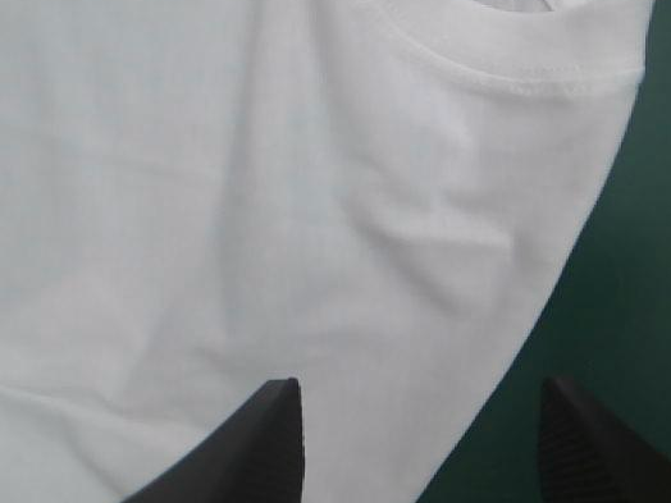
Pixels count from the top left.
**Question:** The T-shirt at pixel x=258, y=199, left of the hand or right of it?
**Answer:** Left.

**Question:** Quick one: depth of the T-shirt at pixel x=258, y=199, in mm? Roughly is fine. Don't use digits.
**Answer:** Two hundred thirteen millimetres.

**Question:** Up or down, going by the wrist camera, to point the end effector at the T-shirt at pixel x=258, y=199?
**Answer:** Up.

